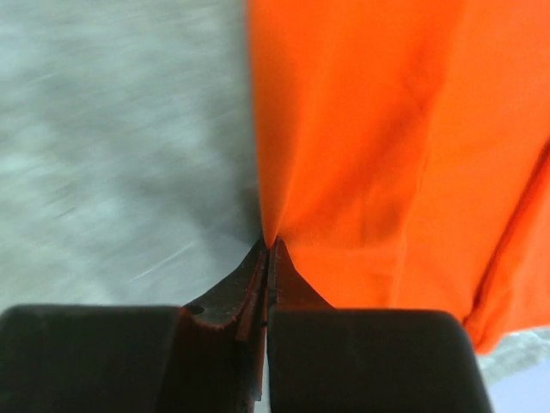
With 2 inches more along my pointing direction, would I still be short of the cloth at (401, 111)? Answer yes or no.
no
How far do I need to slide sideways to line up with the cloth in inches? Round it.
2 inches to the right
